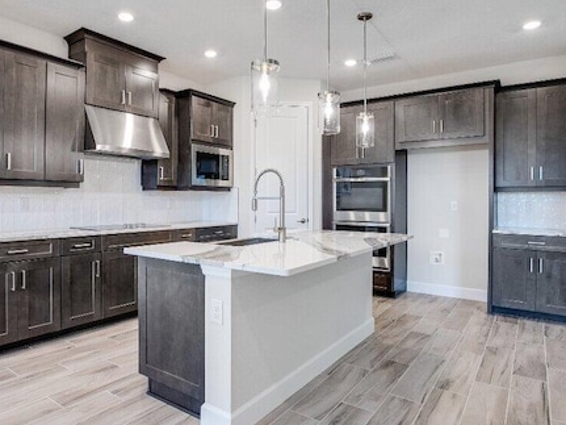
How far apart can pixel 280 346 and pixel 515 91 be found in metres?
3.94

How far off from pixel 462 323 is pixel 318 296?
2.10 meters

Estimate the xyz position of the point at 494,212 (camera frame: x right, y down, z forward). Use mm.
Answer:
(2291, -7, 4731)

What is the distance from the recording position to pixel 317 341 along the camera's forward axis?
294cm

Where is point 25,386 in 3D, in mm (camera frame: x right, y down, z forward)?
(-1674, 1127, 2552)

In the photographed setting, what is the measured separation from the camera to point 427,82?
18.3 ft

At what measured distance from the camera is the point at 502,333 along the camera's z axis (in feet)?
13.2

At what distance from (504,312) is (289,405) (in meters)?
3.18

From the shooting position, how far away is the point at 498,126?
4761 millimetres

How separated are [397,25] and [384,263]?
8.90 feet

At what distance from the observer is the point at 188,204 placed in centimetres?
547

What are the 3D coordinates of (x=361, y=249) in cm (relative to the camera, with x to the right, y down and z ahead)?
(48, 23, 262)

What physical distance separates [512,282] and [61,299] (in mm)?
4452

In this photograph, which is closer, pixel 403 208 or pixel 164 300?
pixel 164 300

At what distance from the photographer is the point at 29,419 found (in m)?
2.18

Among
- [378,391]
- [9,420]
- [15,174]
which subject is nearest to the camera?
[9,420]

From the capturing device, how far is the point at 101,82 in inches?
154

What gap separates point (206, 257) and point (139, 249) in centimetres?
52

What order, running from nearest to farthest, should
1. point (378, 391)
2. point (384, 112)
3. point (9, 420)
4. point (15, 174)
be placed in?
point (9, 420) → point (378, 391) → point (15, 174) → point (384, 112)

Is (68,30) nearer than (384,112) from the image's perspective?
Yes

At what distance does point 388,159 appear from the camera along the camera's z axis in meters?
5.25

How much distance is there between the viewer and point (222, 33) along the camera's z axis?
13.1 ft

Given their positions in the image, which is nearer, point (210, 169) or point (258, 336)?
point (258, 336)
